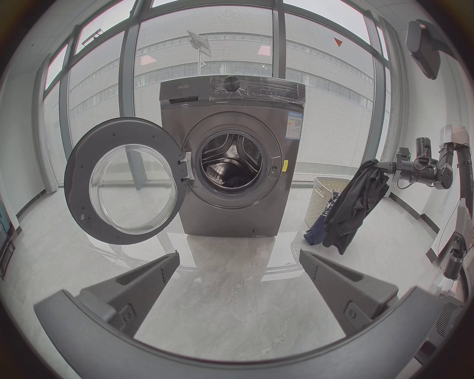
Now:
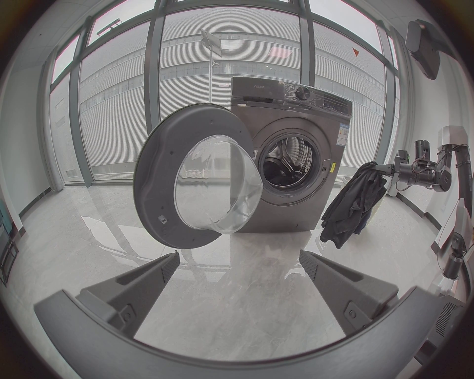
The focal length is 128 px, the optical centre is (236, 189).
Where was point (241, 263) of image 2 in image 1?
[187, 266]
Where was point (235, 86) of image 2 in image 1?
[162, 90]
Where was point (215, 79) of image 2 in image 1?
hidden
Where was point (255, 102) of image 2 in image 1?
[181, 103]
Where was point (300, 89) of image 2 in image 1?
[228, 80]
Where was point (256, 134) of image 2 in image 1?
[188, 135]
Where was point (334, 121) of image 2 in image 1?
[279, 110]
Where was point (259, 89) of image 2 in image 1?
[184, 89]
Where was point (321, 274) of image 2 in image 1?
on the gripper
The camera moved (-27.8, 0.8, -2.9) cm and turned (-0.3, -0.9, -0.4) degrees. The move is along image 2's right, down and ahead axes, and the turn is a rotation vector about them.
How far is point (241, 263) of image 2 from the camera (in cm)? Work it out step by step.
Match in image 1: (187, 266)
Lens distortion: too large to triangulate
Depth by eye ≈ 62.0 cm
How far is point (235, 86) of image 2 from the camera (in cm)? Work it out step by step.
Match in image 1: (162, 90)
Lens distortion: too large to triangulate
Depth by eye ≈ 41.9 cm
